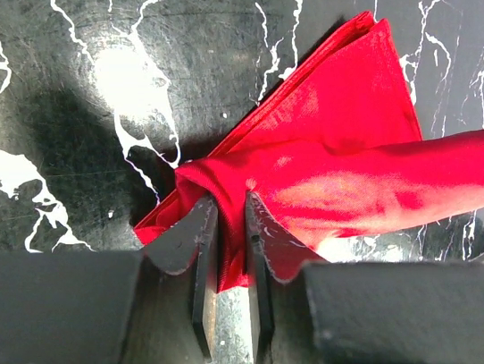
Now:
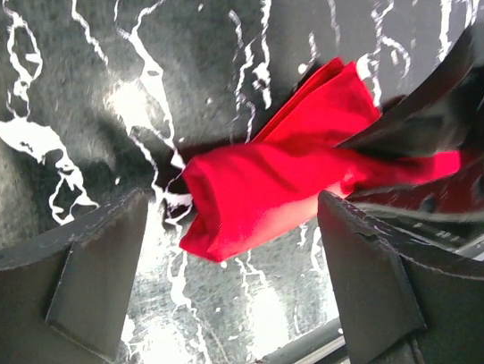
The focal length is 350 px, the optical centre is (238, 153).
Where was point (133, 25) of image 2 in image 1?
[133, 20]
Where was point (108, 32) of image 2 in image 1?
[100, 30]
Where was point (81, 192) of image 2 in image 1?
[66, 230]
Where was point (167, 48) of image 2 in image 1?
[176, 50]
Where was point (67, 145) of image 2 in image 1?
[46, 175]
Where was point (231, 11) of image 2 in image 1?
[257, 1]
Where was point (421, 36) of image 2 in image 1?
[467, 32]
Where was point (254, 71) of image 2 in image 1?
[280, 76]
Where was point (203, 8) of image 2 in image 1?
out of view
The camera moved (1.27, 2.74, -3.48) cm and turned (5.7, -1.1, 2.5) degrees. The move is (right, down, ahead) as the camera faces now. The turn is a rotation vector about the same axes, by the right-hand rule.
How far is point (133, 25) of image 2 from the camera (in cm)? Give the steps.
In image 1: (133, 20)
Lens distortion: small
With the camera's turn undone = (133, 20) rotated by (-5.7, 1.1, -2.5) degrees = (139, 63)
Shift in y = 63 − 25 = 38 px
Pixels from centre = 63 − 153 = -90 px
Depth = (focal length × move down − pixels from centre × move ahead) / shift = (350 × 2.74 − (-90) × (-3.48)) / 38 = (959 − 313.2) / 38 = 645.8 / 38 = 17.0 cm
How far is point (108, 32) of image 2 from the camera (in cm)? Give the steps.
In image 1: (100, 30)
Lens distortion: small
With the camera's turn undone = (100, 30) rotated by (-5.7, 1.1, -2.5) degrees = (107, 74)
Shift in y = 74 − 32 = 42 px
Pixels from centre = 74 − 153 = -79 px
Depth = (focal length × move down − pixels from centre × move ahead) / shift = (350 × 2.74 − (-79) × (-3.48)) / 42 = (959 − 274.92) / 42 = 684.08 / 42 = 16.3 cm
